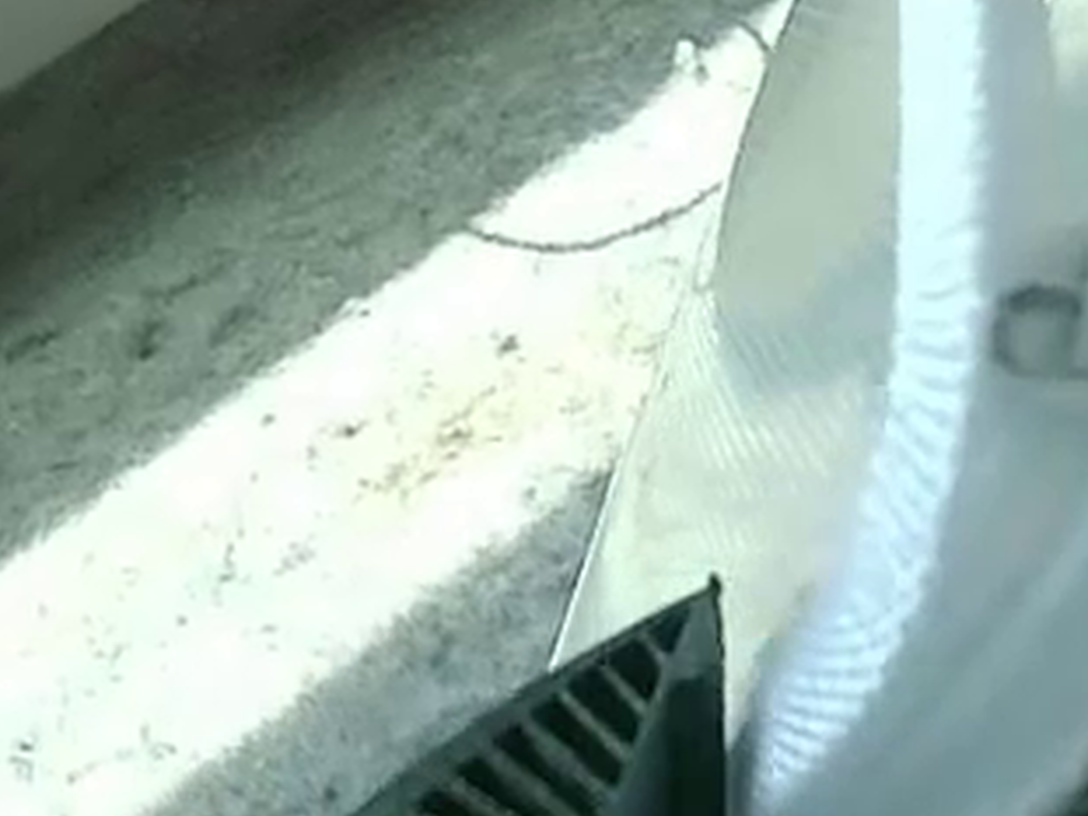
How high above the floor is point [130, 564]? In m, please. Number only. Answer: 0.000
